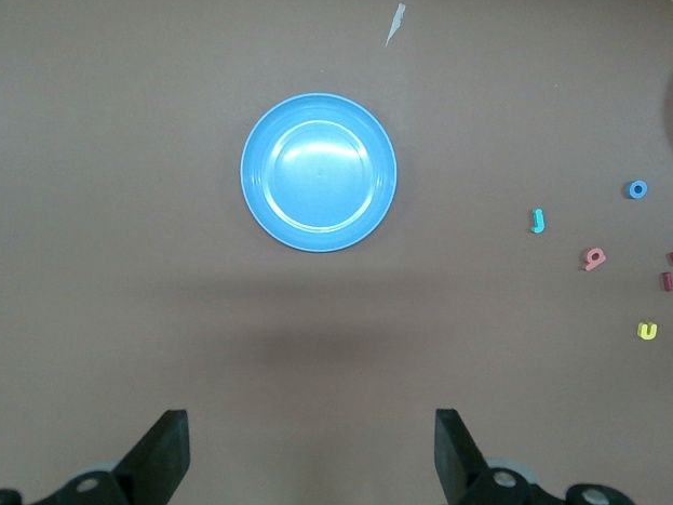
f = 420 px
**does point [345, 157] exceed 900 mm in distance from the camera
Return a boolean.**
False

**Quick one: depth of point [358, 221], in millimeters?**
558

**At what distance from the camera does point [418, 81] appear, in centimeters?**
54.4

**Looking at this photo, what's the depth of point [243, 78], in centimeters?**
53.3

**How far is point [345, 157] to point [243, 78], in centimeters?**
16.2

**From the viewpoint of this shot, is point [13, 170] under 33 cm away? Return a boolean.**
False

